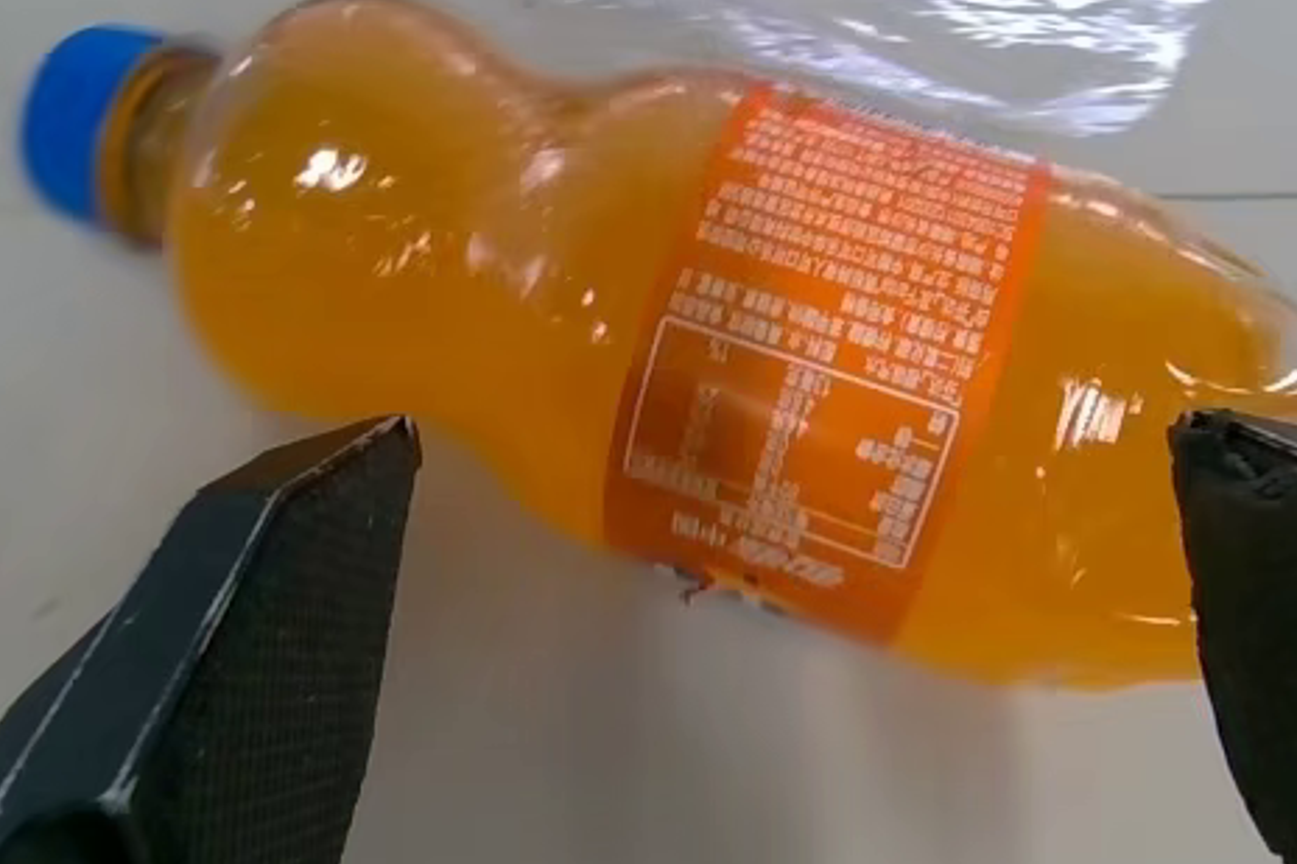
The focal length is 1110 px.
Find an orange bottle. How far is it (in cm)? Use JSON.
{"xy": [856, 367], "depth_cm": 10.8}
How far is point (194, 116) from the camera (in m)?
0.14
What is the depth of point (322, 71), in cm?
13.1
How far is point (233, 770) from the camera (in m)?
0.06
